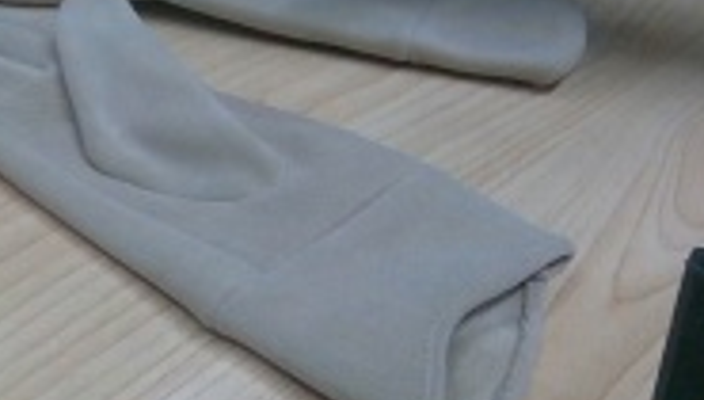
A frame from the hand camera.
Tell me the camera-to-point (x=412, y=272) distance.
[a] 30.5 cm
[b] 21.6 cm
[b] 21.6 cm
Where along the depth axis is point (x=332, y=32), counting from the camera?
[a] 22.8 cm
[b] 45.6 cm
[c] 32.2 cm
[c] 32.2 cm
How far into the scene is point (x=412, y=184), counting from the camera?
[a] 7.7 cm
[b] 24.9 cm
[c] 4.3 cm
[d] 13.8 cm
[b] 24.9 cm
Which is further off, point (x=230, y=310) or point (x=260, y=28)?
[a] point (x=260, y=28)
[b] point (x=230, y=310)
[a] point (x=260, y=28)
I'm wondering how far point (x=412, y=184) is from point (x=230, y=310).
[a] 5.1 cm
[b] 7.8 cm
[b] 7.8 cm
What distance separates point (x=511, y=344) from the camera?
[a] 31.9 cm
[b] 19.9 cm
[b] 19.9 cm
